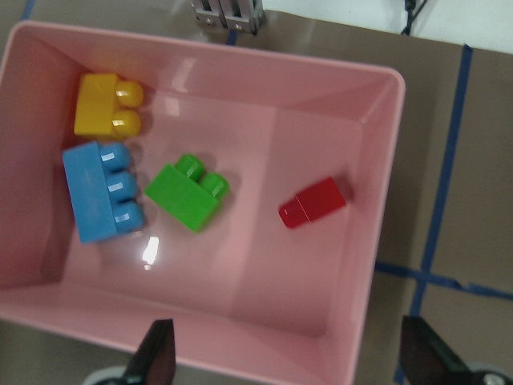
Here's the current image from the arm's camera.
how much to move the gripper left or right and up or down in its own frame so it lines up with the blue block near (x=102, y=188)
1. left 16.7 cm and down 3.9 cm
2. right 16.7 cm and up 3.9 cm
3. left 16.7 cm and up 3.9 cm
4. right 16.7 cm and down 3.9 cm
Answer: 3. left 16.7 cm and up 3.9 cm
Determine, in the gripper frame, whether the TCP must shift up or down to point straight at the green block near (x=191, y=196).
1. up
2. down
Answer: 1. up
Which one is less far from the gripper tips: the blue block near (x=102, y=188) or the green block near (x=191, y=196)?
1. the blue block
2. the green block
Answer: 2. the green block
